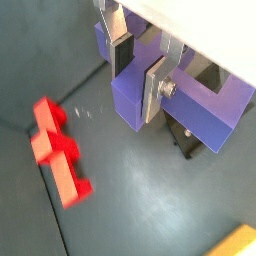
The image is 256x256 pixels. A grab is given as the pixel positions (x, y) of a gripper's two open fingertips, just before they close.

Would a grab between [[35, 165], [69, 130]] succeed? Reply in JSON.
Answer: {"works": true}

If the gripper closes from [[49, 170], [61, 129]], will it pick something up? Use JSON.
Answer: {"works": true}

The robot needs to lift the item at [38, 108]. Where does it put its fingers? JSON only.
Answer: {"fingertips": [[33, 158], [72, 137]]}

